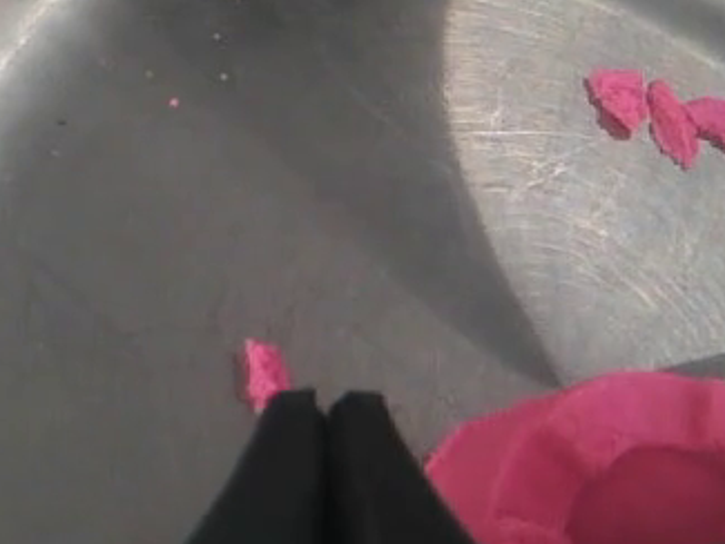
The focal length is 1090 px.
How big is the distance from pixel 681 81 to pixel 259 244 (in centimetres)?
11.5

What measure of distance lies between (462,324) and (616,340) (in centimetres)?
3.2

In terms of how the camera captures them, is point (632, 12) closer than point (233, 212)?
No

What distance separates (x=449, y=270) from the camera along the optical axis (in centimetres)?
20.9

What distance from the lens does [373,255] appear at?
0.205 metres

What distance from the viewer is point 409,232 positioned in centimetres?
21.0

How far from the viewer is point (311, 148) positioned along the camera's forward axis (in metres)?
0.212

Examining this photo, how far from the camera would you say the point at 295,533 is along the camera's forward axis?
0.288 feet

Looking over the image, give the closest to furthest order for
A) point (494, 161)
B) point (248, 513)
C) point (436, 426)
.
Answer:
point (248, 513), point (436, 426), point (494, 161)

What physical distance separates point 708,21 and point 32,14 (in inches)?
6.25

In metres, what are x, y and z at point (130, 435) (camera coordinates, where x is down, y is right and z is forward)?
(0.026, -0.037, 0.174)

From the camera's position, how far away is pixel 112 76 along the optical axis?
19.6cm

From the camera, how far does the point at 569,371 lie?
20.7 cm

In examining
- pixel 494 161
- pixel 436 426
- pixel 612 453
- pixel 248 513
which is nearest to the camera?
pixel 248 513

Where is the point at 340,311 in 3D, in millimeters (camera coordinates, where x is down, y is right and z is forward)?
(7, -4, 197)

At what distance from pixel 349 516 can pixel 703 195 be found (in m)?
0.172

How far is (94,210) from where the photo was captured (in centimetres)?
18.7

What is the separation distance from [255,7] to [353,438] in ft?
0.446

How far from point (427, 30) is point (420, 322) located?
72mm

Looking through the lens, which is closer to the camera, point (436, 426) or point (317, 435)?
point (317, 435)

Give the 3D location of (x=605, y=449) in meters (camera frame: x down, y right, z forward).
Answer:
(0.025, 0.034, 0.161)

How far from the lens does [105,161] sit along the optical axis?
191 millimetres

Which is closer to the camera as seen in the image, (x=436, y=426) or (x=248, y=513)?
(x=248, y=513)
